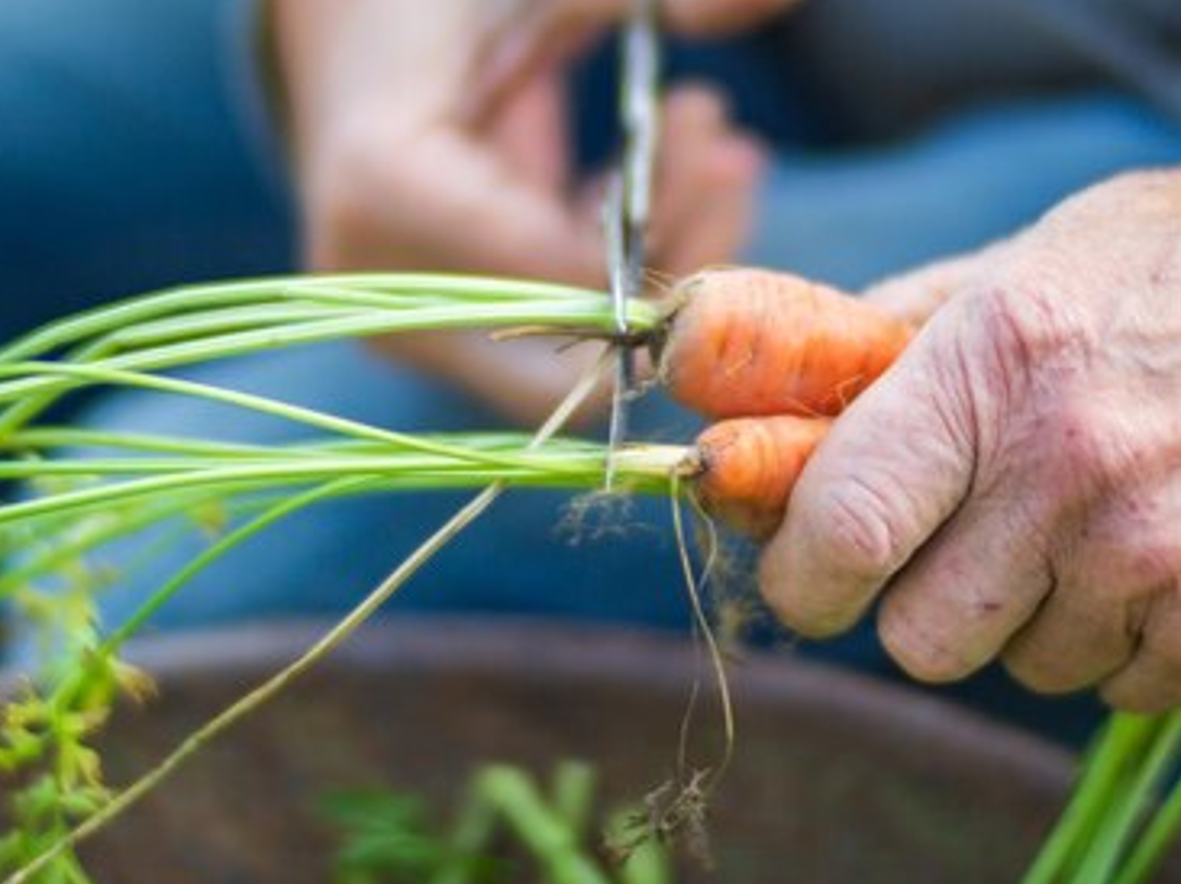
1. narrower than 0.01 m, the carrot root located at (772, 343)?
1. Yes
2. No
2
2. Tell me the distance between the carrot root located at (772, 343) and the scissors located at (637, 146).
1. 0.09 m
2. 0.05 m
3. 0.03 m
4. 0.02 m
1
